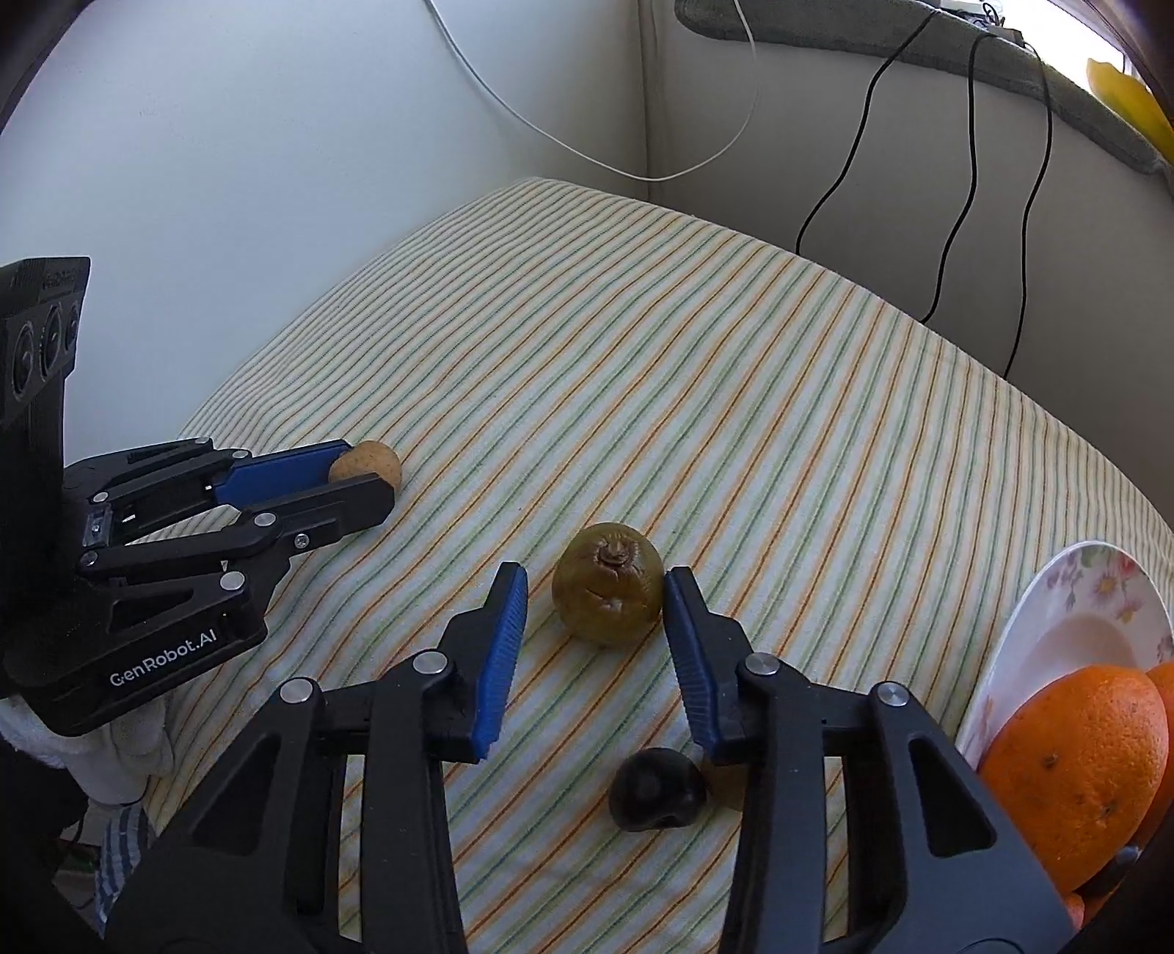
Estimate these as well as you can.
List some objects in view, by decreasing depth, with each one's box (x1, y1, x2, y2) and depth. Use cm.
- brown round fruit: [552, 523, 664, 647], 11.2 cm
- black round fruit: [609, 748, 707, 832], 8.5 cm
- brown round fruit: [700, 757, 748, 812], 8.5 cm

